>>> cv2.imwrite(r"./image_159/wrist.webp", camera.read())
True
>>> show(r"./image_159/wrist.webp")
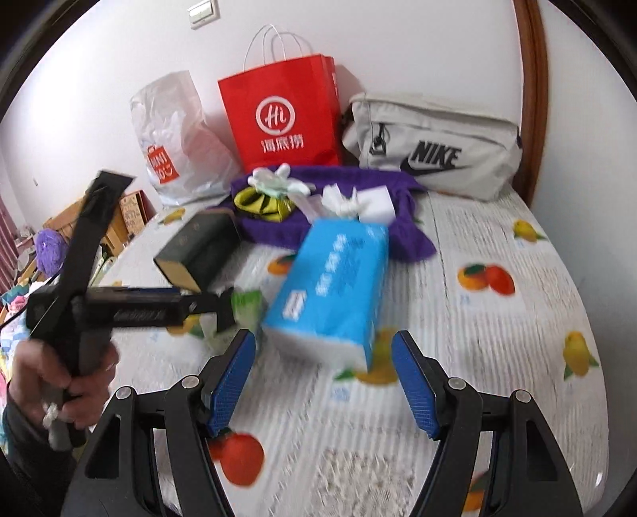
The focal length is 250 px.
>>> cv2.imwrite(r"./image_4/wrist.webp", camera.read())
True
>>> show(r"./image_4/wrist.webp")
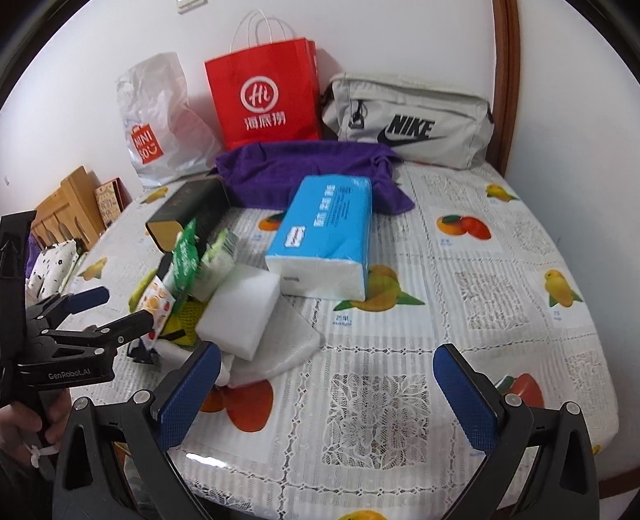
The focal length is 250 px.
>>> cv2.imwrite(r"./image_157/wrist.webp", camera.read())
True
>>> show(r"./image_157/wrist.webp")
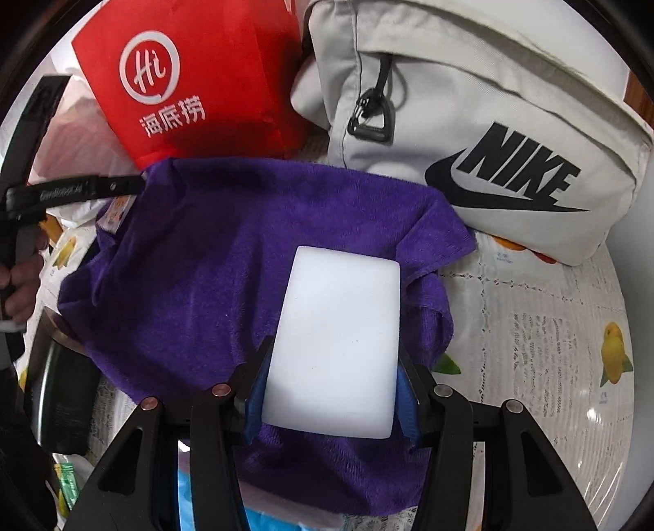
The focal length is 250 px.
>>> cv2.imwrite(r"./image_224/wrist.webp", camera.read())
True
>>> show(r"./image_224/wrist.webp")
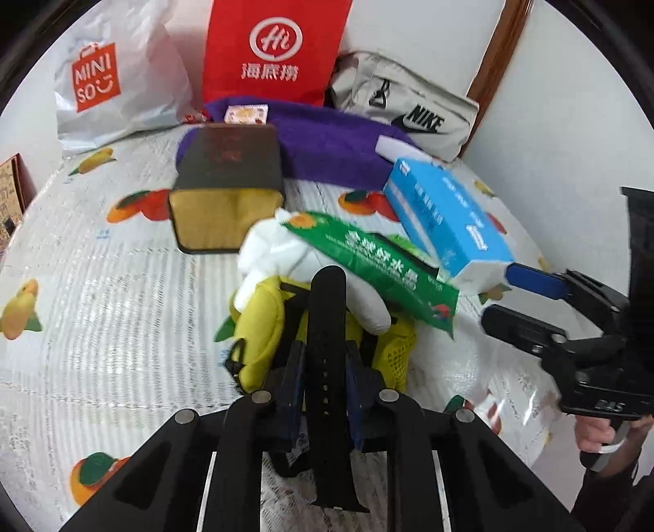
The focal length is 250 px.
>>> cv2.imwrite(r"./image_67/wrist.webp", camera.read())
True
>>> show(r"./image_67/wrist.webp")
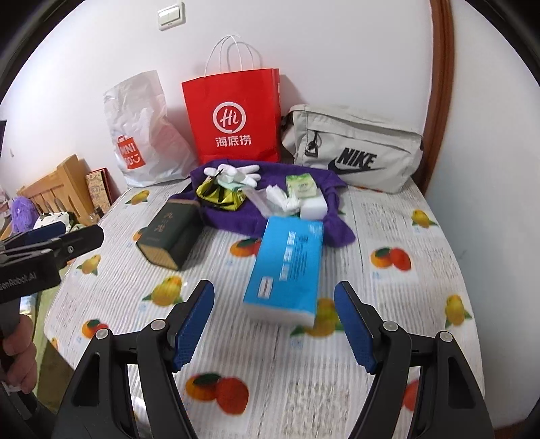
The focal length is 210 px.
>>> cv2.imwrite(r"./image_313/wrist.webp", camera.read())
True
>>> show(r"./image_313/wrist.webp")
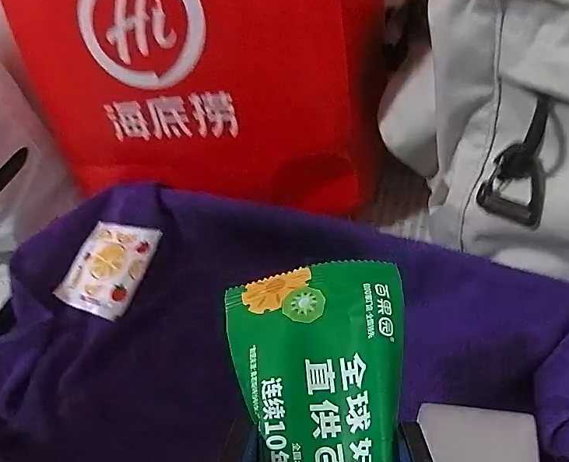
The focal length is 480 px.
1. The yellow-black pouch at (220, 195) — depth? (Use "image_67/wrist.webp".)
17.2 inches from the camera.
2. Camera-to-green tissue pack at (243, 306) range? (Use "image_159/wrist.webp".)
Close to 9.9 inches.
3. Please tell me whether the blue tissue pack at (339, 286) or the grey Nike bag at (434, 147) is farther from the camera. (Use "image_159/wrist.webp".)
The grey Nike bag is more distant.
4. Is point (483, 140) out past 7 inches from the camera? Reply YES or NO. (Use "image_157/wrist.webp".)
NO
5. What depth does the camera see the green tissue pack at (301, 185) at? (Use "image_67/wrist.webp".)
Approximately 15.0 inches.
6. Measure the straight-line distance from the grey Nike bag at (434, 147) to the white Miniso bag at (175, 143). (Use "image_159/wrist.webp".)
Approximately 20.1 inches.
